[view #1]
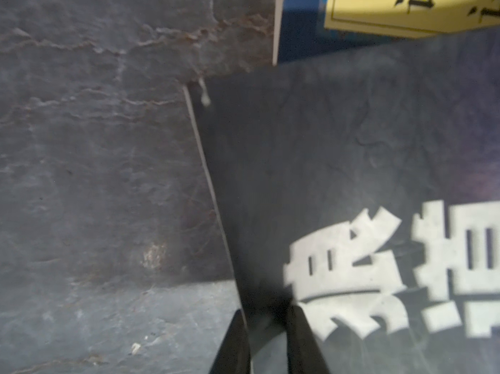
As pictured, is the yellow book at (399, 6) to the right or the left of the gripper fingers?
right
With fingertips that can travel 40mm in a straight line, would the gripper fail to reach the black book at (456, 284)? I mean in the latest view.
yes
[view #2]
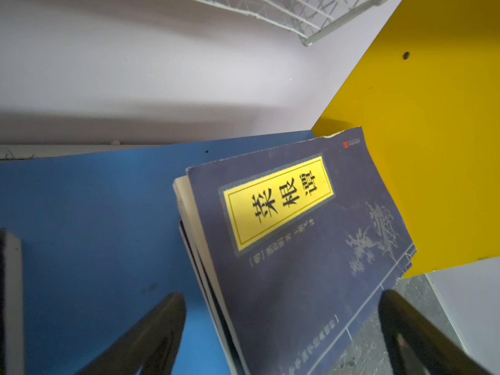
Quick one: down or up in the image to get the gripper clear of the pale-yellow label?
down
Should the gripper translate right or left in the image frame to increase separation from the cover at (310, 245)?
left
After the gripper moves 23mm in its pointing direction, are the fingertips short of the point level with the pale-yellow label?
yes
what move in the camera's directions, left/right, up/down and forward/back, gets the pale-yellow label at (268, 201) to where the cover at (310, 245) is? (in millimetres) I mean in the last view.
right 26, down 28, forward 10
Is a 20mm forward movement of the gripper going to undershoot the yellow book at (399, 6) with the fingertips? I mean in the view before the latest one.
yes
